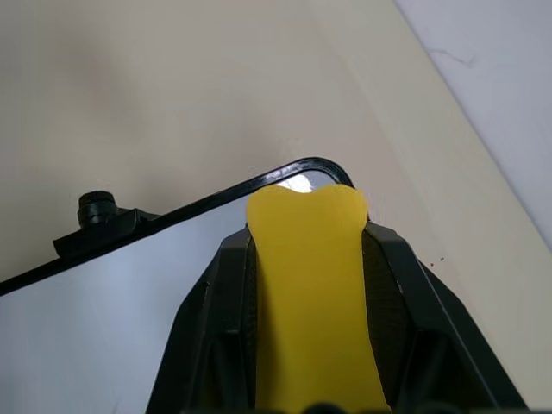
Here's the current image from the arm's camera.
Camera distance of the yellow eraser at (312, 292)?
8.5 cm
Work out how far the yellow eraser at (312, 292) is from the surface at (298, 377).
2.0 cm
distance the surface at (366, 360) and the surface at (201, 279)
4.4 cm
